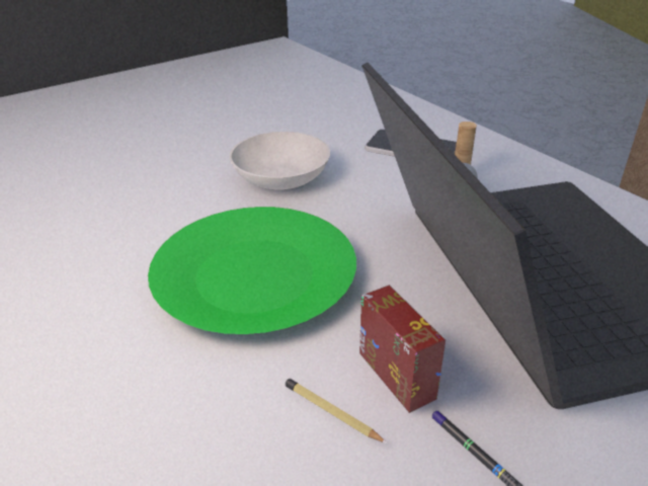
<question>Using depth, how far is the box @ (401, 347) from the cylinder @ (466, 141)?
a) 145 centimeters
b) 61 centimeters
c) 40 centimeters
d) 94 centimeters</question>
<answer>c</answer>
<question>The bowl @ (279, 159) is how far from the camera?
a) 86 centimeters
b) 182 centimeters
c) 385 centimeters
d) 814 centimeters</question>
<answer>a</answer>
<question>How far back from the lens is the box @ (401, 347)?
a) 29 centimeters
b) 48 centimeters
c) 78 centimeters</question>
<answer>b</answer>
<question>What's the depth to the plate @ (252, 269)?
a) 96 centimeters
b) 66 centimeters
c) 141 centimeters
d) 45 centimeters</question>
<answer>b</answer>
